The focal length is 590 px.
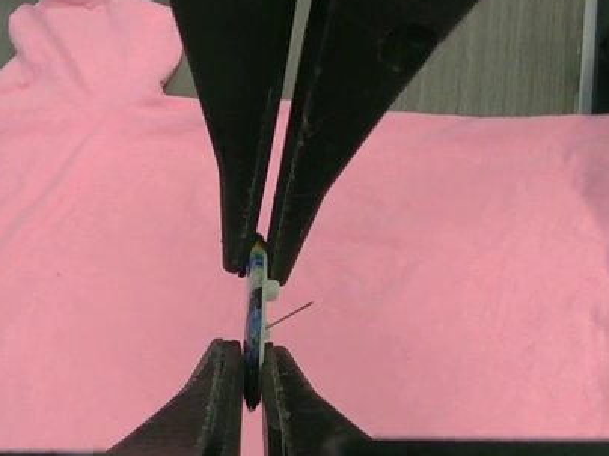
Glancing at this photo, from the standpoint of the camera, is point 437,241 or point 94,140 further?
point 94,140

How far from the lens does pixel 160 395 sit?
1.379ft

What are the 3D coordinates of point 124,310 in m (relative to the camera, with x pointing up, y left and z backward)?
(-0.065, 0.142, -0.453)

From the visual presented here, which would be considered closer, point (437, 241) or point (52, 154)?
point (437, 241)

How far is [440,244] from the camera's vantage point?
439mm

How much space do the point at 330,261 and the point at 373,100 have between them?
1.135ft

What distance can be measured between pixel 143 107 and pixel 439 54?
0.849 ft

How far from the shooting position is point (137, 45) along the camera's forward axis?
566 mm

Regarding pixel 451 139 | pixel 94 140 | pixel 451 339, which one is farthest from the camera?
pixel 94 140

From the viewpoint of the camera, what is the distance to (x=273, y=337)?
427 mm

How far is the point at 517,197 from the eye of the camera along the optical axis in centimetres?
44.5

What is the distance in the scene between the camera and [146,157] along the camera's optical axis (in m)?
0.512

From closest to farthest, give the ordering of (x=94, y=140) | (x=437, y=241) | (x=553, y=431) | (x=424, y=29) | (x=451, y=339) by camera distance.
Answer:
(x=424, y=29) < (x=553, y=431) < (x=451, y=339) < (x=437, y=241) < (x=94, y=140)

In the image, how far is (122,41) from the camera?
22.51 inches

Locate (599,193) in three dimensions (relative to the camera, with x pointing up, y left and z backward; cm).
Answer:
(2.4, -20.8, -43.6)

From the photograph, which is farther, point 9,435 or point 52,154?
point 52,154

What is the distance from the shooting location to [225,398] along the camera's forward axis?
0.100 metres

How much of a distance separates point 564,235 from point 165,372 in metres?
0.303

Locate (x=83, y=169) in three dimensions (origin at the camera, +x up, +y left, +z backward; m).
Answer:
(0.052, 0.196, -0.517)

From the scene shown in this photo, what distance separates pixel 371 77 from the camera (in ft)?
0.324

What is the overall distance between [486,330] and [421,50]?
346 mm

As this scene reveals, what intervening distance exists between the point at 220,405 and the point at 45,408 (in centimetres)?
39.4

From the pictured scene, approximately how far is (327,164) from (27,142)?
0.504m
